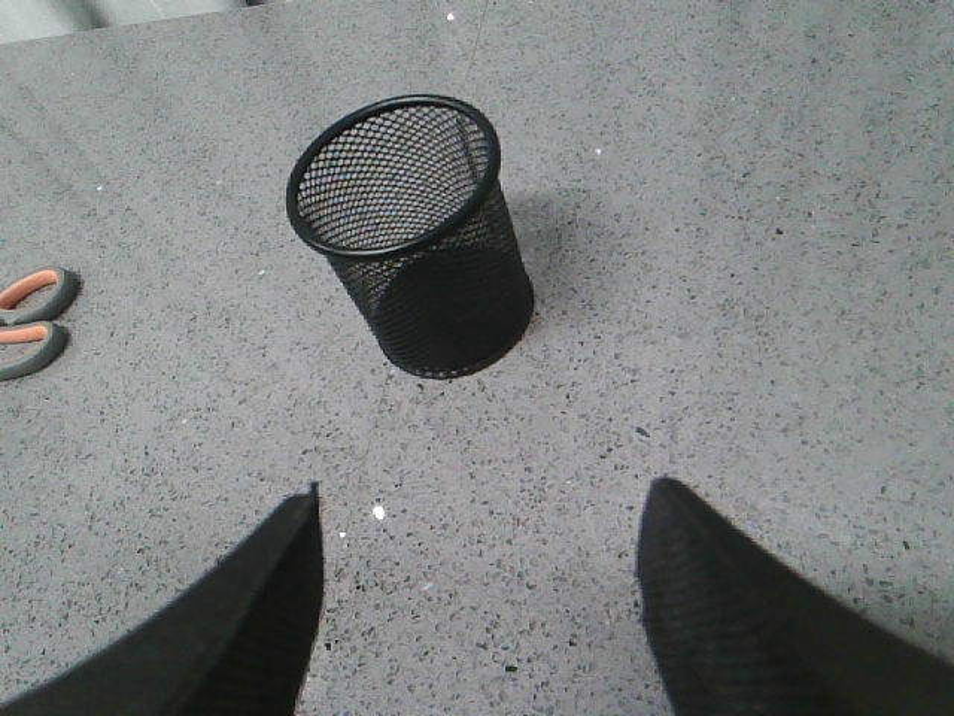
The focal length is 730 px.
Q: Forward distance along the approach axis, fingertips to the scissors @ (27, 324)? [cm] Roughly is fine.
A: 31 cm.
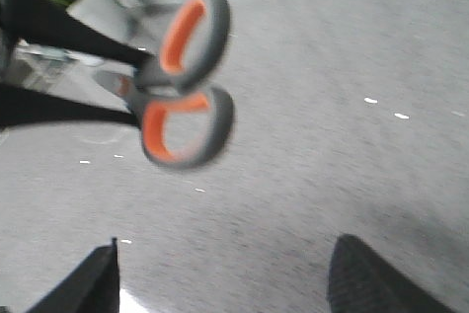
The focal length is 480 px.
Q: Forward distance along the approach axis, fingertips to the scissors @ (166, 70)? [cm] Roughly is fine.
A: 13 cm.
